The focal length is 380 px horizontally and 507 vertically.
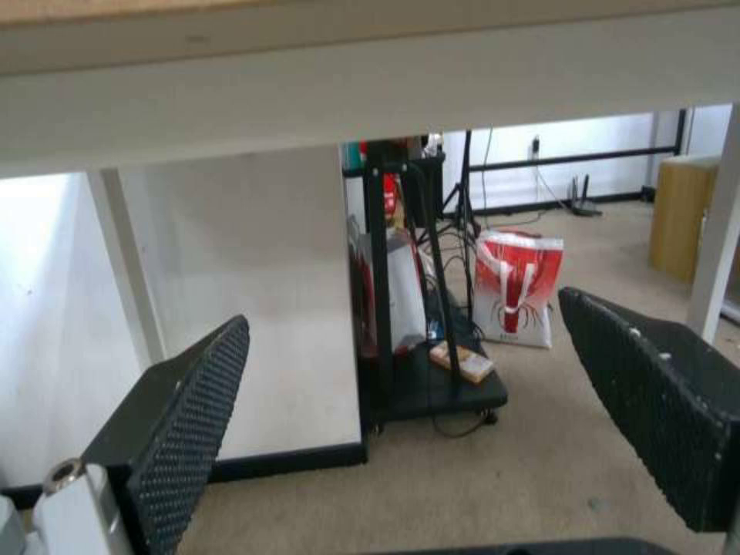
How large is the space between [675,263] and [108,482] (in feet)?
7.54

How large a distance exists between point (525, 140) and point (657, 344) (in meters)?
3.14

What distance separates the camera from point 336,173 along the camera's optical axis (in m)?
0.82

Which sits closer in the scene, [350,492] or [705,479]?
[705,479]

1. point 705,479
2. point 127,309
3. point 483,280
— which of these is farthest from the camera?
point 483,280

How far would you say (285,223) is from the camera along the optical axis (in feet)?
2.74

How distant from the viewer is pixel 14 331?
2.777ft

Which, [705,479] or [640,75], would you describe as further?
[640,75]

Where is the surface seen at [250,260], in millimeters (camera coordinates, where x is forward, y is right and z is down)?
(850, -275, -45)

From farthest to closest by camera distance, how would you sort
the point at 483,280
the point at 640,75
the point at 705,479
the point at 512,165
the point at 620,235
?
the point at 512,165 > the point at 620,235 > the point at 483,280 > the point at 640,75 > the point at 705,479

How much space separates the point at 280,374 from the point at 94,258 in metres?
0.46

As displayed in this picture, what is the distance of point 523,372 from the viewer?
4.230ft

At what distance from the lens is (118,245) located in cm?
71.2

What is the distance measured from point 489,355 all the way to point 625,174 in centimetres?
242.8

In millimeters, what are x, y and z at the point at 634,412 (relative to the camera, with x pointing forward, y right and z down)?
(86, 60, 22)

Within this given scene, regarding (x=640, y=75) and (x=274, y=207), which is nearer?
(x=640, y=75)

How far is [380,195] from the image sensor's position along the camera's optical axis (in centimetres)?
95.4

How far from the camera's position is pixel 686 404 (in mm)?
70

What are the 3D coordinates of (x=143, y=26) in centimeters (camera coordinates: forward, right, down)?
(15.0, -9.3, -8.0)

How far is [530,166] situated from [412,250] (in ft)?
7.07

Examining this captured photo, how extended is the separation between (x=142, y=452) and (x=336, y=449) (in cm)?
97.9

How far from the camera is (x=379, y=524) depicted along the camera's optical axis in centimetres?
86.2

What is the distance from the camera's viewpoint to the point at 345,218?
34.53 inches
